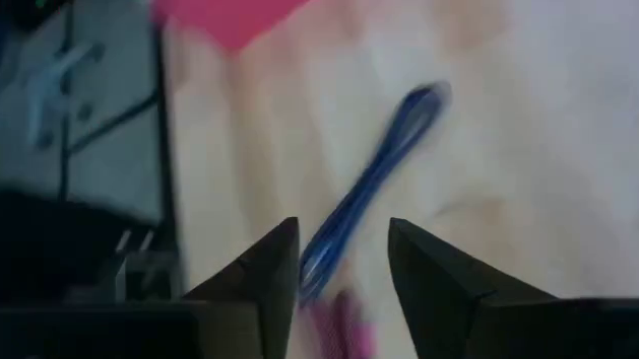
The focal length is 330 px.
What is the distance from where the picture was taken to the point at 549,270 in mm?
163

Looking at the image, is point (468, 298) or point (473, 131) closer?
point (468, 298)

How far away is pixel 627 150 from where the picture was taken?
0.160 meters

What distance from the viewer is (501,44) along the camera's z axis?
0.196 metres

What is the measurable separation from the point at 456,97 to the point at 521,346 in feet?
0.577

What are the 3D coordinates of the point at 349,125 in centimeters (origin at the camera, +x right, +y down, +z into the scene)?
(2.1, -3.7, 22.7)

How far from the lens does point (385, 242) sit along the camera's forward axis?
7.86 inches

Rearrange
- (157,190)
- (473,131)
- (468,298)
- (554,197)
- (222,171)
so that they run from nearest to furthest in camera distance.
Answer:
1. (468,298)
2. (554,197)
3. (473,131)
4. (222,171)
5. (157,190)

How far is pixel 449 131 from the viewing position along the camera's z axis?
198 mm

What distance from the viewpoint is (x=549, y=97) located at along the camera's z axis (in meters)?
0.179

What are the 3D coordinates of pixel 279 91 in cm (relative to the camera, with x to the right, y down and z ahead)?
(-3.1, -6.9, 26.0)

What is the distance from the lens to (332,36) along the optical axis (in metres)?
0.250

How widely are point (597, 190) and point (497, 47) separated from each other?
96 mm

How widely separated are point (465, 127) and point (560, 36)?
0.070 meters

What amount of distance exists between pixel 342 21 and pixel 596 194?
7.63 inches

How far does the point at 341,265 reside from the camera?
0.208 m

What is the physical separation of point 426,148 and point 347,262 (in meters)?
0.085

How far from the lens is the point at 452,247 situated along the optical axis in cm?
8.3

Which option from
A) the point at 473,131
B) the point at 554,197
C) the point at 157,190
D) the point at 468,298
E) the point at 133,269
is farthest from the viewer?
the point at 157,190

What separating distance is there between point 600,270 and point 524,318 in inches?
5.82

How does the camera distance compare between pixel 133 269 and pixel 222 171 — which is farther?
pixel 222 171

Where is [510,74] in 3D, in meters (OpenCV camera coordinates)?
(0.110, -0.061, 0.190)

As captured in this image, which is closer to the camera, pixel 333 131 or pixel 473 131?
pixel 473 131
